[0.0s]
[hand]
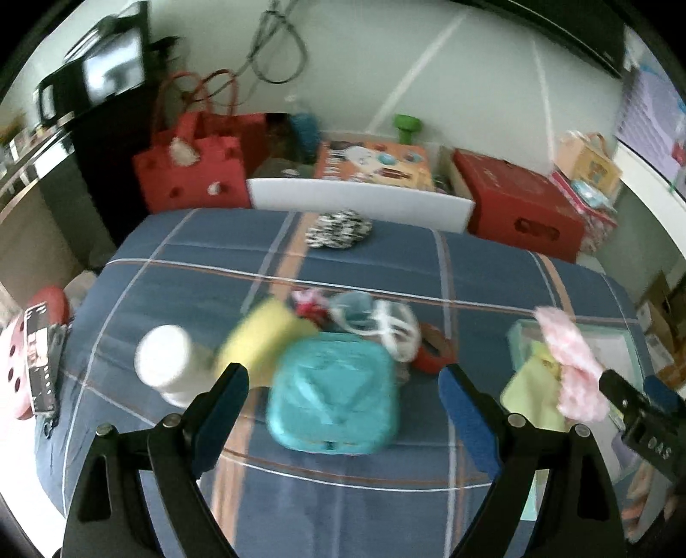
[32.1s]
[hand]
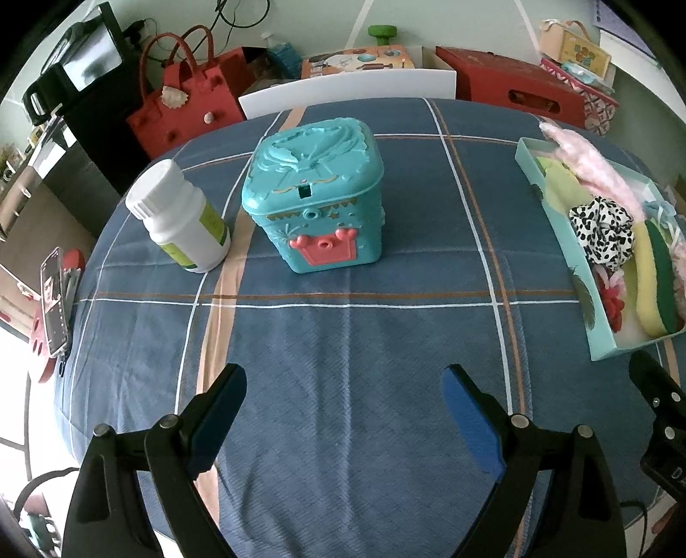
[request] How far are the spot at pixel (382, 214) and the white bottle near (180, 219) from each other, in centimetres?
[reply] 14.9 cm
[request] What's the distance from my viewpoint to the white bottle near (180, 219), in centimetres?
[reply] 16.7 cm
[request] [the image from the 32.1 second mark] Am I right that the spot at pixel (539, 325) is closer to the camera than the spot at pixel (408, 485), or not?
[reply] no
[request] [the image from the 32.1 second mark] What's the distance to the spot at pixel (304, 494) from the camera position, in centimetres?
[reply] 12.6 cm
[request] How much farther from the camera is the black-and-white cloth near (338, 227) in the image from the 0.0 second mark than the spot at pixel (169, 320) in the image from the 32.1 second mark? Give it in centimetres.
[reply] 14.7 cm
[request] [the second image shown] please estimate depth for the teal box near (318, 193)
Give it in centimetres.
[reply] 12.4 cm
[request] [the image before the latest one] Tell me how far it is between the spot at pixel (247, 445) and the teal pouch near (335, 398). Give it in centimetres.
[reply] 12.1 cm
